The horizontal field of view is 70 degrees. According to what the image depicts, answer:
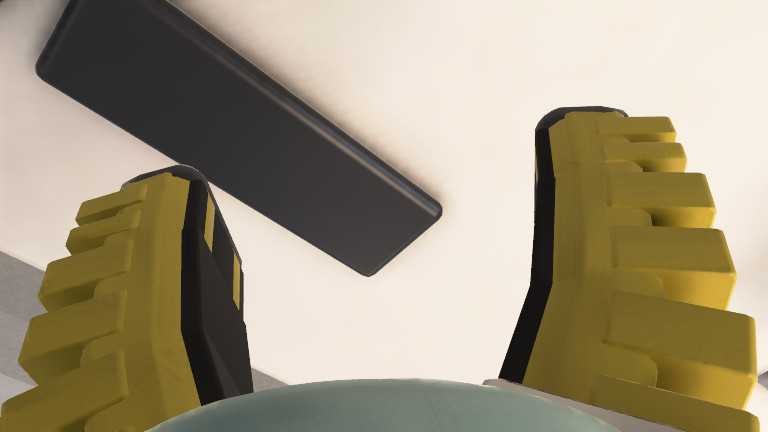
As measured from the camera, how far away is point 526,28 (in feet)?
0.743

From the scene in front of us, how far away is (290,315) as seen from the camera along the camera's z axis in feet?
1.066

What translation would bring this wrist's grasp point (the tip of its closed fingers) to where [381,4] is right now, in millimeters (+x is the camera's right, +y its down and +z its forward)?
(1, -85, 100)

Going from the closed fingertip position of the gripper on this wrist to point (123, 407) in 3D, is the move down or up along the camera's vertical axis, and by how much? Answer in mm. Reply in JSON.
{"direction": "down", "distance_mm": 23}

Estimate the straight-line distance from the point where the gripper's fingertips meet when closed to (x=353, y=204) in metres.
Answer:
0.145

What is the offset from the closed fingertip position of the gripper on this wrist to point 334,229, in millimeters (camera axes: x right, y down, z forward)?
(-23, 6, 153)

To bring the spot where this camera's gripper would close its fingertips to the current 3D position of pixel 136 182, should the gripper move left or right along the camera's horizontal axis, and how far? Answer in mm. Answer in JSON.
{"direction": "left", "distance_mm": 49}

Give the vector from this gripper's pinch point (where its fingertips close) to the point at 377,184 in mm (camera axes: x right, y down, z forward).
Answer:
(-1, -16, 138)

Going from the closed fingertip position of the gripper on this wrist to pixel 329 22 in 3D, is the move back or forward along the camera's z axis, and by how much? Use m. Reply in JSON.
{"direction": "forward", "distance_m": 0.104}

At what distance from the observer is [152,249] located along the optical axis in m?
0.095

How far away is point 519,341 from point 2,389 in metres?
1.875

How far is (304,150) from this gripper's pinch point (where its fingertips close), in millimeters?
133

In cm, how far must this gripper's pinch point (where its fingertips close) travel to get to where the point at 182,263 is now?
4.1

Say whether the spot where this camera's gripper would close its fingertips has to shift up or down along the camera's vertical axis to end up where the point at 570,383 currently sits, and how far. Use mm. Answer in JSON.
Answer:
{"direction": "down", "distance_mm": 18}

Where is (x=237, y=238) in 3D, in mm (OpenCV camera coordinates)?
(-76, 12, 288)

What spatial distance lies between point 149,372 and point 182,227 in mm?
35

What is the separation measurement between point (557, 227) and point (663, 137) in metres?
0.031

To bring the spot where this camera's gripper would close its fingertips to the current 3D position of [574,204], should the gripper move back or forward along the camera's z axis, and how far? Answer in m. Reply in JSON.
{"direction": "back", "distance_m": 0.032}

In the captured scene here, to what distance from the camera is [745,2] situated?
0.733 feet

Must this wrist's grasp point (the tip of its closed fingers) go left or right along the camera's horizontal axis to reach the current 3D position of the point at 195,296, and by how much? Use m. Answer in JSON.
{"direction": "left", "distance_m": 0.028}
